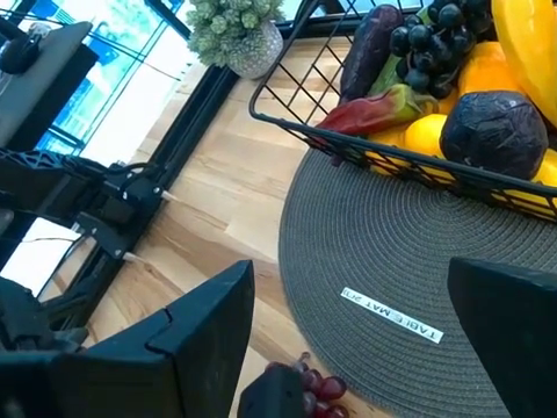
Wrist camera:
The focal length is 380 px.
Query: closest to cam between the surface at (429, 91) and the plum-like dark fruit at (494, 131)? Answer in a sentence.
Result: The plum-like dark fruit at (494, 131) is the nearer one.
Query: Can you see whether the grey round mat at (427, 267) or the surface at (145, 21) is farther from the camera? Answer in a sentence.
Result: The surface at (145, 21) is farther.
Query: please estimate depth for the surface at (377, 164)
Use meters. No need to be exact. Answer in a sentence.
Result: That's 0.34 metres.
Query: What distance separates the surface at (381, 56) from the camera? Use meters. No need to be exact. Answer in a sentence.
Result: The depth is 0.36 metres.
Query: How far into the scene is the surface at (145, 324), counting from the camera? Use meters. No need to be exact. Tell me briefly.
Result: 0.07 metres, roughly.
